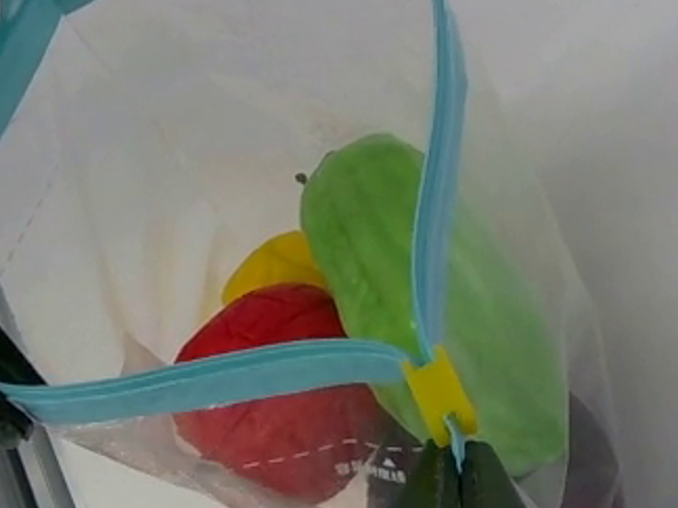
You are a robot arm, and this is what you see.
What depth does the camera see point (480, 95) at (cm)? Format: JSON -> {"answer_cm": 36}
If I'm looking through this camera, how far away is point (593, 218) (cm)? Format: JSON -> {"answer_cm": 32}
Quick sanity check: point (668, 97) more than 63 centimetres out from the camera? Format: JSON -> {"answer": false}
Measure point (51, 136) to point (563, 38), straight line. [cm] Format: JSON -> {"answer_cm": 28}
